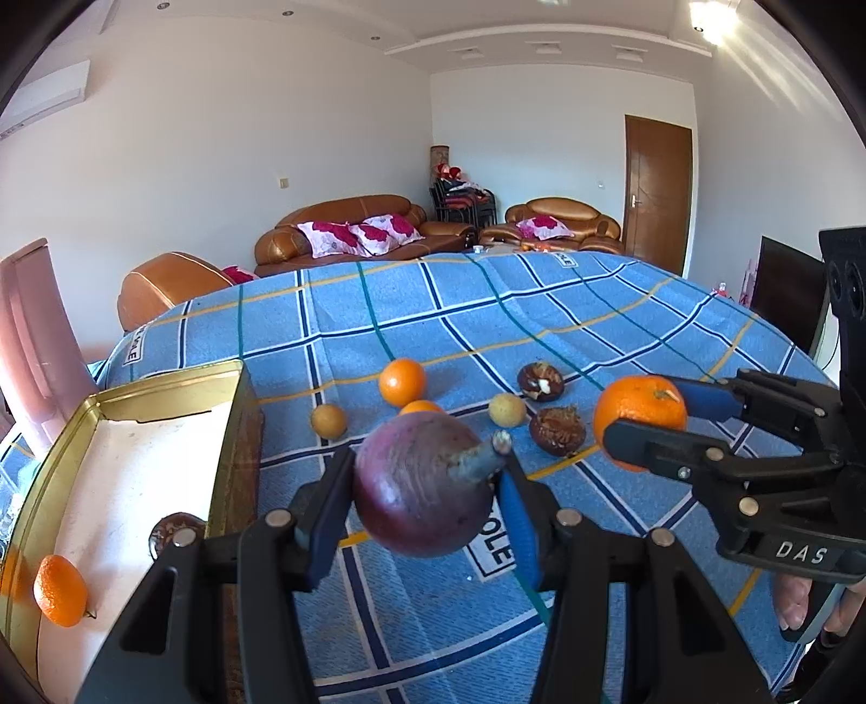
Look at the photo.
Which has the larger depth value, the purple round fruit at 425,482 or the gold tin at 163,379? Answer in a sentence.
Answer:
Of the purple round fruit at 425,482 and the gold tin at 163,379, the one with the larger depth is the gold tin.
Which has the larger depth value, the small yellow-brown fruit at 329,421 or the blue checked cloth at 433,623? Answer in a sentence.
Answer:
Of the small yellow-brown fruit at 329,421 and the blue checked cloth at 433,623, the one with the larger depth is the small yellow-brown fruit.
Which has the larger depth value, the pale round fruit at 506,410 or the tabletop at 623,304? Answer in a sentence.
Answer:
Of the pale round fruit at 506,410 and the tabletop at 623,304, the one with the larger depth is the tabletop.
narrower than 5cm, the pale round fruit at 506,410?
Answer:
Yes.
